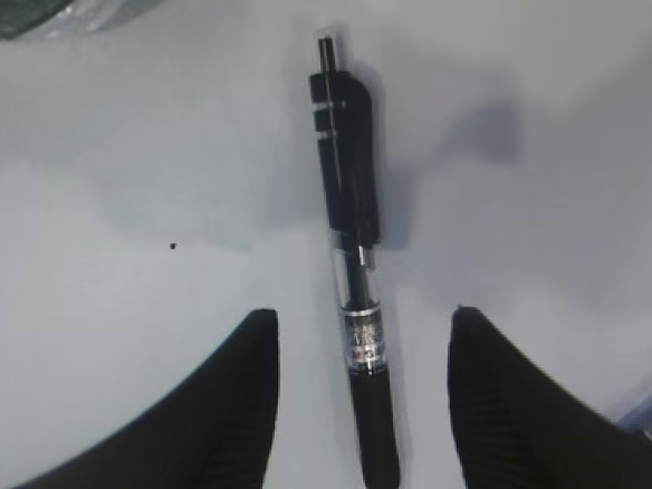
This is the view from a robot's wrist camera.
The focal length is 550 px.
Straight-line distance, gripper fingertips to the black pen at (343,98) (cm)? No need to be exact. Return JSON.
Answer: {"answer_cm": 7}
